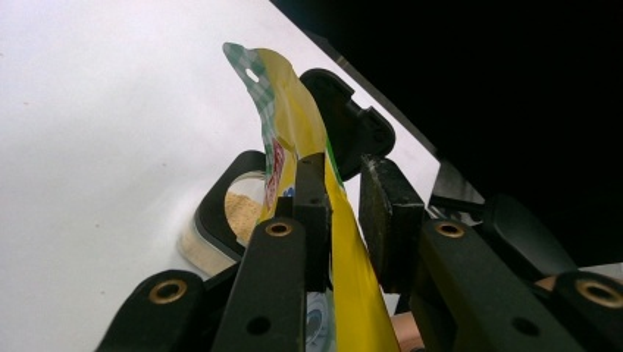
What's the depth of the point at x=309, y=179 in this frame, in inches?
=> 3.7 in.
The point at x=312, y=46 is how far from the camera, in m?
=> 0.445 m.
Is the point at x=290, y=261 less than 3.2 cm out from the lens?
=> No.
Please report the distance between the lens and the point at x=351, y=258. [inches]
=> 3.2 in.
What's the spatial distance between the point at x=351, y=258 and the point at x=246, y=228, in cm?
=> 20.2 cm.
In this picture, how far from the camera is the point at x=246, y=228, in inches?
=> 10.7 in.
